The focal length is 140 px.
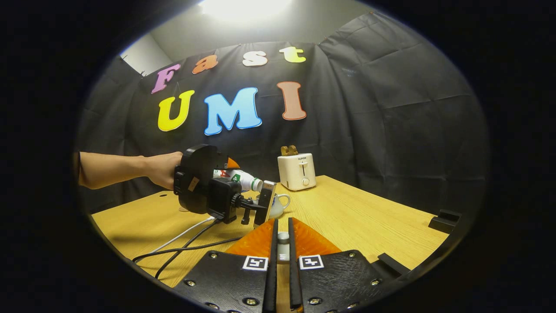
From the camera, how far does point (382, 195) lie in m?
0.513

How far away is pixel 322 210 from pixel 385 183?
43.4cm

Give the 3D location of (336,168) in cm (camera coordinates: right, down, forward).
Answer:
(34.6, 6.0, 77.6)

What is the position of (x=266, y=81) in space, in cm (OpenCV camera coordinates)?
(-8.2, -61.0, 80.8)

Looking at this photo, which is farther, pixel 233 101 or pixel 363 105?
pixel 233 101

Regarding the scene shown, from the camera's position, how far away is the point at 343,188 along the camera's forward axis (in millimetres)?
488

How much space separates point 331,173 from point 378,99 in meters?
0.564

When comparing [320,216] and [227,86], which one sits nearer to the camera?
[320,216]

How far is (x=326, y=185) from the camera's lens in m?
0.587

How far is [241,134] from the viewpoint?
77.3 cm

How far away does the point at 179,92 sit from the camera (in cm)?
73.1

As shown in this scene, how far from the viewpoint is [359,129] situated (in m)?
0.645

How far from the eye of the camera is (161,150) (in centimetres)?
69.0

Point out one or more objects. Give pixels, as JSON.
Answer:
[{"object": "teapot lid", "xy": [283, 245]}]

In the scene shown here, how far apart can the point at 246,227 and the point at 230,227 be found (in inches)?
1.57

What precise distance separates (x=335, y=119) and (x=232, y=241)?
84.7 cm

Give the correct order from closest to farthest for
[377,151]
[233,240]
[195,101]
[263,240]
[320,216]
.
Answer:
[263,240] < [233,240] < [320,216] < [377,151] < [195,101]

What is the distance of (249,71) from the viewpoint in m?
0.802
